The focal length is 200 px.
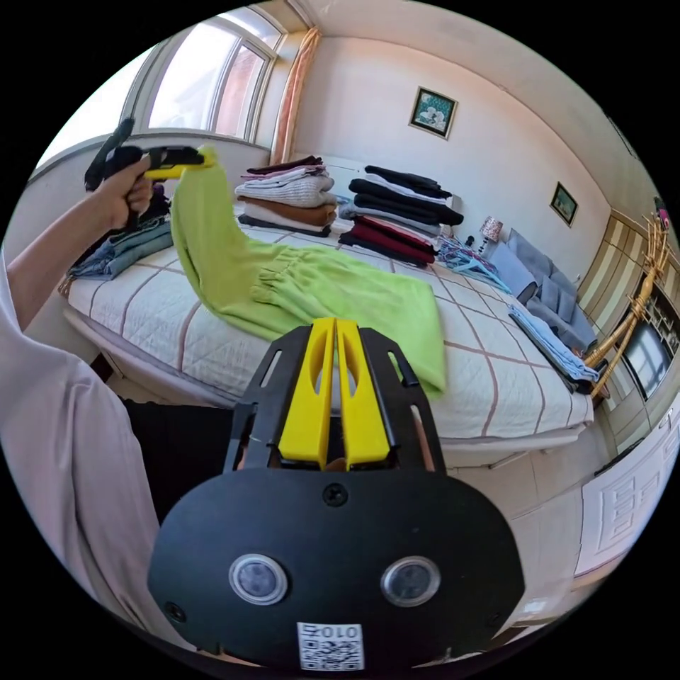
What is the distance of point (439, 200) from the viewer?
0.525 meters

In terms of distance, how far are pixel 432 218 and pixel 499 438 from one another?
691mm

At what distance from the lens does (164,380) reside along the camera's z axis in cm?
32.7

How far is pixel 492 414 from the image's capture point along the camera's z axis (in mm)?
329

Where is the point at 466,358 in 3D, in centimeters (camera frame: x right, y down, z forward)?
(26.6, 2.7, 36.9)

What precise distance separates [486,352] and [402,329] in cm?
24.2

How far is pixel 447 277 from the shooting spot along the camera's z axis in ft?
2.489

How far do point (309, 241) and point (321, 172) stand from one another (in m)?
0.314

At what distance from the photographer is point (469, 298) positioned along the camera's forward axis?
637 millimetres

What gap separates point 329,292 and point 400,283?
210mm

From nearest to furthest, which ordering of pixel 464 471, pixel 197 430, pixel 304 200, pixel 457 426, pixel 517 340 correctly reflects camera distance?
pixel 197 430, pixel 457 426, pixel 517 340, pixel 304 200, pixel 464 471

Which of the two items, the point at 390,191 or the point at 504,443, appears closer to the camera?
the point at 504,443

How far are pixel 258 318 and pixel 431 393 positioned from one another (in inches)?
11.72

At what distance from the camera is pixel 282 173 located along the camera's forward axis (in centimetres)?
57.8

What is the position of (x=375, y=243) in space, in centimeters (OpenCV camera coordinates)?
(13.4, -40.0, 70.7)

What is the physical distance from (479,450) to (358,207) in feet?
2.741

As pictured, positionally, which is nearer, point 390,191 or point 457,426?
point 457,426

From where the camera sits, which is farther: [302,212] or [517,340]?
[302,212]

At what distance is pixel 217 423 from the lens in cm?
22.6

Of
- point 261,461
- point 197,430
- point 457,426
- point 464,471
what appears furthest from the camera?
point 464,471

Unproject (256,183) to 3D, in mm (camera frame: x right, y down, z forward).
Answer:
(-343, -652, 594)

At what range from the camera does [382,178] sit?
0.533 metres

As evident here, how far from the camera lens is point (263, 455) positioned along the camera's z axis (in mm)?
58
